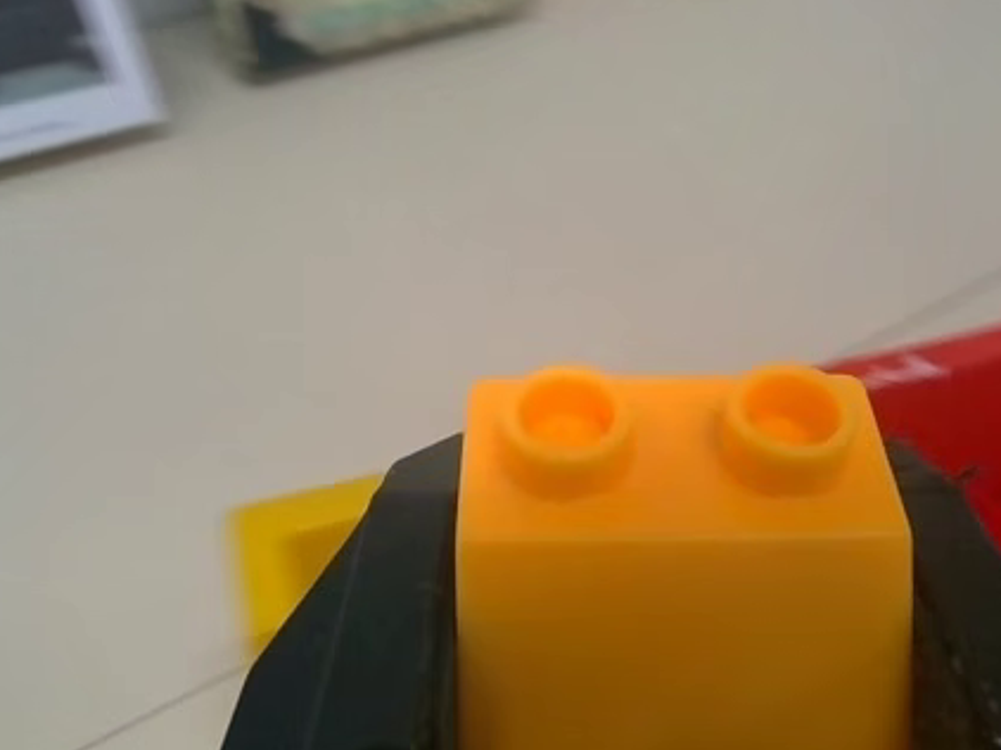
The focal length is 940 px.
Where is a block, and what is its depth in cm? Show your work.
Location: (686, 547)
Endpoints: (459, 644), (910, 639)
Span in the image = sqrt((910 - 459)^2 + (644 - 639)^2) = 451 px
Physical span: about 3.2 cm
Distance from the camera = focal length * physical span / span in the image = 940 * 3.2 / 451 = 6.7 cm
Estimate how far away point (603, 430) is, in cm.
7.2
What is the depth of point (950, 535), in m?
0.070
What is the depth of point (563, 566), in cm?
6.5
